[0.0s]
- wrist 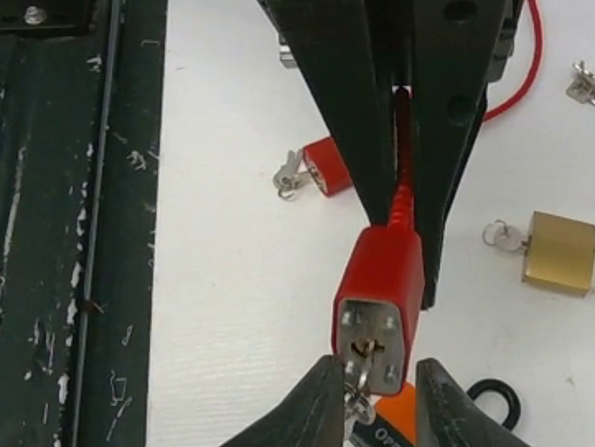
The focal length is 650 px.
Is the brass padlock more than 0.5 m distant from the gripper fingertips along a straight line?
No
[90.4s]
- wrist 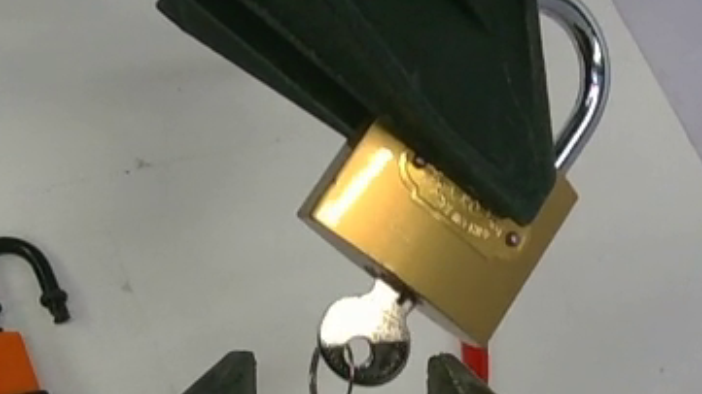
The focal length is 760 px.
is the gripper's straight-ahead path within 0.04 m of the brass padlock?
Yes
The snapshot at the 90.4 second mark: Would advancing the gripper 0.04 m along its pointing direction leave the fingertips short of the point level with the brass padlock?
No
